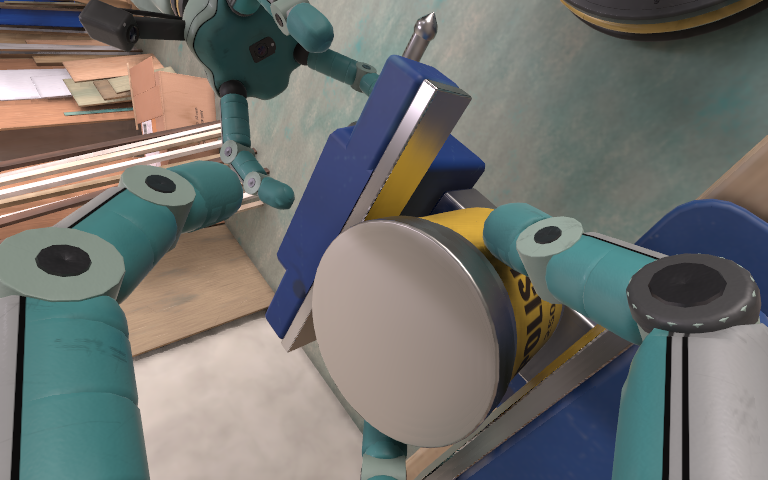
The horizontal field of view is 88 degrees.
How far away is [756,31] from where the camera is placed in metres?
0.78

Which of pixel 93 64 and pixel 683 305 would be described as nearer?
pixel 683 305

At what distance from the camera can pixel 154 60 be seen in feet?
7.73

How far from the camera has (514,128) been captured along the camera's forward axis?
43.54 inches

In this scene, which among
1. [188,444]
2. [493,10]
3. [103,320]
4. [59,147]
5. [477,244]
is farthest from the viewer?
[59,147]

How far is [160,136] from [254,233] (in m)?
0.60

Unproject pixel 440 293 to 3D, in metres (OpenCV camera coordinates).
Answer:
(0.017, 0.016, 0.119)

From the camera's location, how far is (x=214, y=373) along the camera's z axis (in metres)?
1.60

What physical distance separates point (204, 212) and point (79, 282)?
4.3 cm

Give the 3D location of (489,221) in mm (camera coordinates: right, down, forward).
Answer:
(31, -5, 118)

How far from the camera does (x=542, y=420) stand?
118mm

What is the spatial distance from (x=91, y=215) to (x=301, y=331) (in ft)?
0.40

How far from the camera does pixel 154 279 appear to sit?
174.1 centimetres

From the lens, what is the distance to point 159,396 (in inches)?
56.96

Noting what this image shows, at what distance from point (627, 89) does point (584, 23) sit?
0.20m

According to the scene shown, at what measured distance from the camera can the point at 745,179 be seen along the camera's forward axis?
0.572 feet

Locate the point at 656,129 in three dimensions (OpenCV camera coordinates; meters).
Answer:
(0.619, -0.251, 0.904)

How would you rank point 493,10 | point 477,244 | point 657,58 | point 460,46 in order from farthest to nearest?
point 460,46, point 493,10, point 657,58, point 477,244

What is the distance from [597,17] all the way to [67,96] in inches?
94.00

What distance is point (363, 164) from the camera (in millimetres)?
147

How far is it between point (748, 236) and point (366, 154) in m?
0.16

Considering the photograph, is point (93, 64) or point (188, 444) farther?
point (93, 64)
